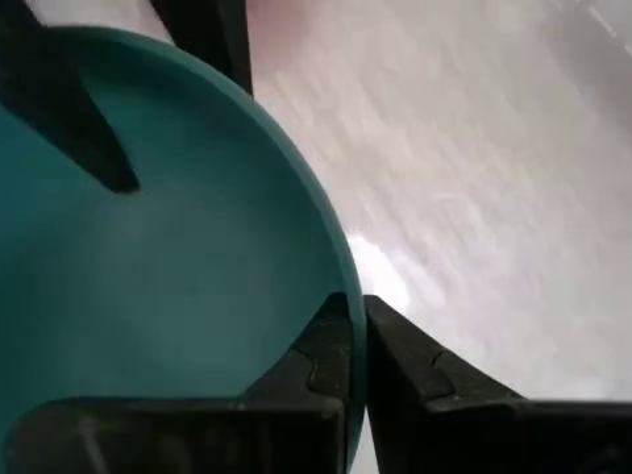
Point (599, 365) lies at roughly 9.9 in from the camera.
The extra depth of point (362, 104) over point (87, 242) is 6.1 in.
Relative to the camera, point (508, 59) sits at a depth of 12.5 in.
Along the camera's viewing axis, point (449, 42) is 12.7 in out.
